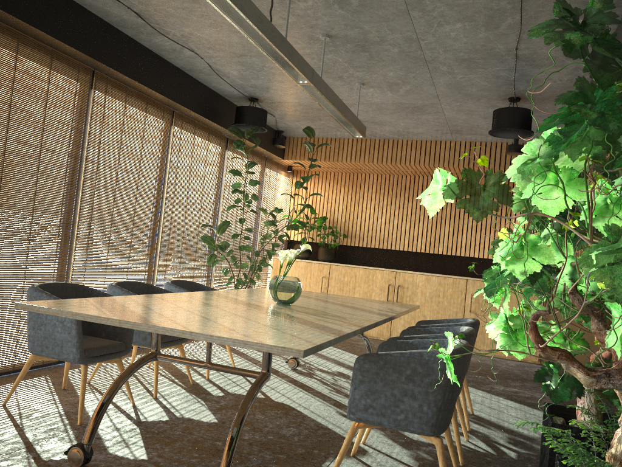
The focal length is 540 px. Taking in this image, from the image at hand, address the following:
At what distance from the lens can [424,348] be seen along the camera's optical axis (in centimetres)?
366

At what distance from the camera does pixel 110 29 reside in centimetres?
546

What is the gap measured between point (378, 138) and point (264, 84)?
9.86 ft

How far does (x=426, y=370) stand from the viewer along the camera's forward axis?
3089 mm

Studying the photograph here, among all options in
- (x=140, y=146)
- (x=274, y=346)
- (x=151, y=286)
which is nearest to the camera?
(x=274, y=346)

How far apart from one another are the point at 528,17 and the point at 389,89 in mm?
2338

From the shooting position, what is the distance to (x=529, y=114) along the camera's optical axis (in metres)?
6.29

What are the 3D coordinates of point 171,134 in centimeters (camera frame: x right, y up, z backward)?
(-182, 130, -704)

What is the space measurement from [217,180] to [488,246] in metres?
4.96

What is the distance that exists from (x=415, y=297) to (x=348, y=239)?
6.07ft

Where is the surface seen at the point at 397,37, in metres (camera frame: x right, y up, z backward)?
(0.81, 1.84, -5.06)

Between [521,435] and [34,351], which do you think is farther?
[521,435]

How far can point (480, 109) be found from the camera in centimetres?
703

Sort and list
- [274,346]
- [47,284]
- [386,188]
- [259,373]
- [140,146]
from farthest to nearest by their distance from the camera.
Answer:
[386,188], [140,146], [47,284], [259,373], [274,346]

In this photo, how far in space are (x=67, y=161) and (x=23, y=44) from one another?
3.73 ft

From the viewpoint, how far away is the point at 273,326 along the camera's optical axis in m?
3.26

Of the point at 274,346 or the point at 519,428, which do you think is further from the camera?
the point at 519,428

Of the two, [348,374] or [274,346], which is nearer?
[274,346]

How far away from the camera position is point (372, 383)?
3.17 metres

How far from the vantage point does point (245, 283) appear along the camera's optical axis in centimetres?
879

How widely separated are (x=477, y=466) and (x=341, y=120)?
145 inches

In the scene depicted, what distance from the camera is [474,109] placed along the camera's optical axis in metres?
7.08

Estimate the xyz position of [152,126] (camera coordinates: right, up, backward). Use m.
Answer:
(-1.95, 1.31, -6.60)
